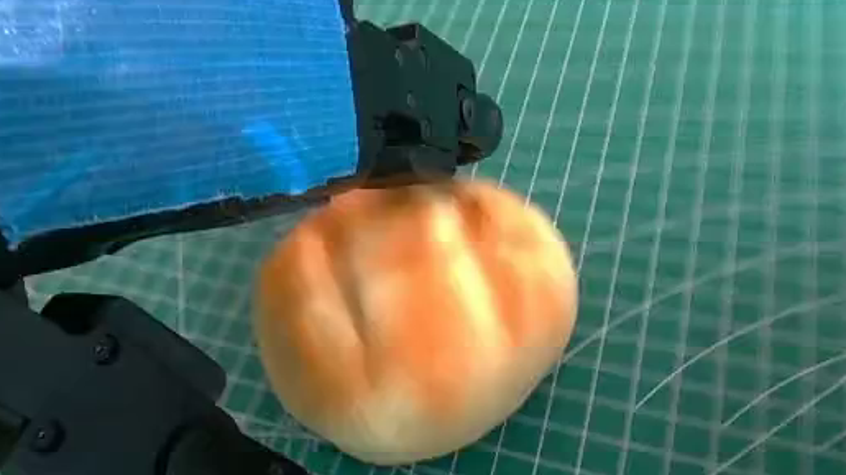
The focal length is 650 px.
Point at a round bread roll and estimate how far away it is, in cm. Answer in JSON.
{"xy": [409, 319], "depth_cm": 13.5}
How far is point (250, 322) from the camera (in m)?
0.195
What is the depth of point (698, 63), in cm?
21.8
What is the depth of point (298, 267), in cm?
14.3
